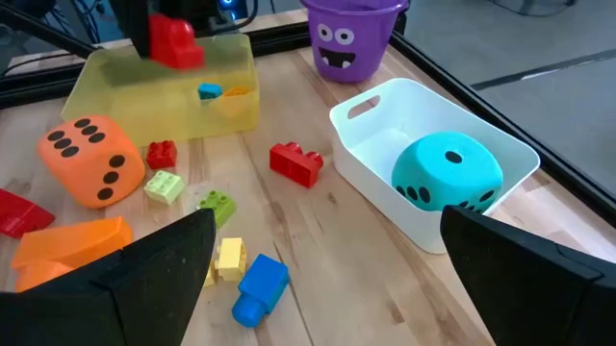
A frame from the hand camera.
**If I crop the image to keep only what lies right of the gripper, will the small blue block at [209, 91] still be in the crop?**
no

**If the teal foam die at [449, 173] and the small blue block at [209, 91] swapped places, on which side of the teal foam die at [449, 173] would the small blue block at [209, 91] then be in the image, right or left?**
right

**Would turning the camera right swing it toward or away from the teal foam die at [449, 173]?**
toward

